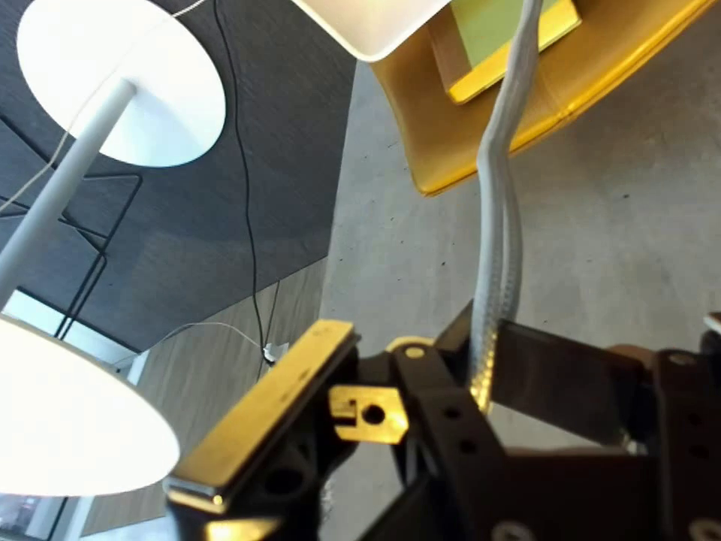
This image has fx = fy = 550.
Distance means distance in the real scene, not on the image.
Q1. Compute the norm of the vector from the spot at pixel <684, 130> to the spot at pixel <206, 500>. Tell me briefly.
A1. Roughly 66.3 cm.

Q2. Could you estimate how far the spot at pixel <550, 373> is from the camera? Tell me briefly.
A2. Its depth is about 13.7 cm.

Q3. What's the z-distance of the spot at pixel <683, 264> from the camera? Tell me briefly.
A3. Estimated at 50.8 cm.

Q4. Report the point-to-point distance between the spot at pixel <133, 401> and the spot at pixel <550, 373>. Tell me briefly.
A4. Just about 87.1 cm.

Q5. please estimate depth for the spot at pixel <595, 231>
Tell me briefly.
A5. Estimated at 59.7 cm.

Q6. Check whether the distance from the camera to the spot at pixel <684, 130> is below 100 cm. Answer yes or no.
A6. yes

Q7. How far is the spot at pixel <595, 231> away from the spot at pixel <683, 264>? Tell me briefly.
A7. 10.7 cm or so.

